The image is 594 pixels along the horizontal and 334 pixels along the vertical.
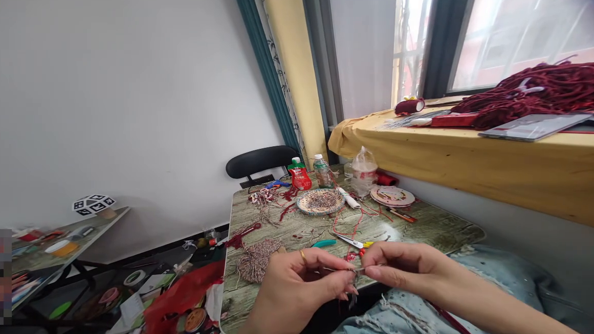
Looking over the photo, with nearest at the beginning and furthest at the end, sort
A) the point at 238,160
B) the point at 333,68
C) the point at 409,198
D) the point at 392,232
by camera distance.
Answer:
the point at 392,232 → the point at 409,198 → the point at 333,68 → the point at 238,160

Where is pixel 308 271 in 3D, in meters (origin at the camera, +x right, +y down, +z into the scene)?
(0.013, 0.157, 0.181)

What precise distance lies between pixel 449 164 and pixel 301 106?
625 mm

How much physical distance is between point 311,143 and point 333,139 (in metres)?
0.119

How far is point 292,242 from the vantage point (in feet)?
1.623

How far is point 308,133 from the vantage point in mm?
851

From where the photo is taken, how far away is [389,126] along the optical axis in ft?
1.989

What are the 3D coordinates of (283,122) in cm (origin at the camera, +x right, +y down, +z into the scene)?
(-8.5, -36.4, 99.3)

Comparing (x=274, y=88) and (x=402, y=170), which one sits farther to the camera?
(x=274, y=88)

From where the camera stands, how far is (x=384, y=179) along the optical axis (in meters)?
0.690

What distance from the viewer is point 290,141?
1048 mm

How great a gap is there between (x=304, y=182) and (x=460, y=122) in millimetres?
563

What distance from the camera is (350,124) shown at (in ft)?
2.458

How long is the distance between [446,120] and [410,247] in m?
0.507

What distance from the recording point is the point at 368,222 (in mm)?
532

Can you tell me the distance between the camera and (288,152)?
1056mm

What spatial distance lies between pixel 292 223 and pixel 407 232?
346mm

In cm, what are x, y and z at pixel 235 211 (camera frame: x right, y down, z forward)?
(-27.6, 26.8, 70.7)

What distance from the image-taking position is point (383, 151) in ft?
2.061

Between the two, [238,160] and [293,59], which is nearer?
[293,59]

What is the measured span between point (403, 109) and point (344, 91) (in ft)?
0.918

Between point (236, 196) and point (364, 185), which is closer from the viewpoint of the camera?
point (364, 185)

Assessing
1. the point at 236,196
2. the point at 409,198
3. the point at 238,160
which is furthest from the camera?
the point at 238,160
